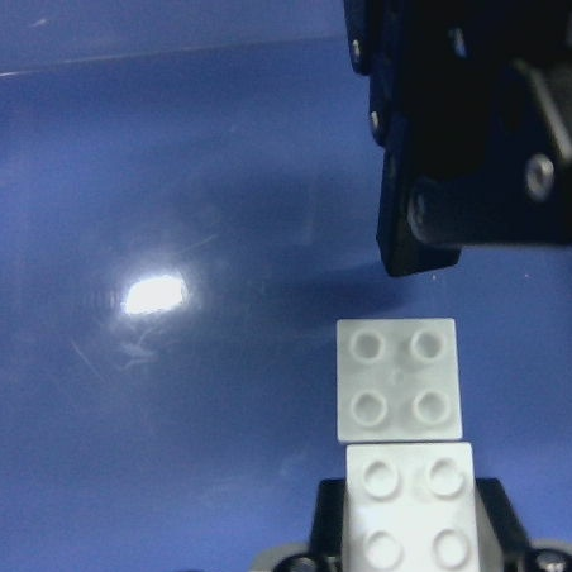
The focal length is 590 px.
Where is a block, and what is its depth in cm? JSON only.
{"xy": [397, 366], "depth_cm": 15.5}
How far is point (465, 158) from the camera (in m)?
0.10
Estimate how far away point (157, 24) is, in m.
0.20
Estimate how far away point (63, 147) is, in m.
0.19
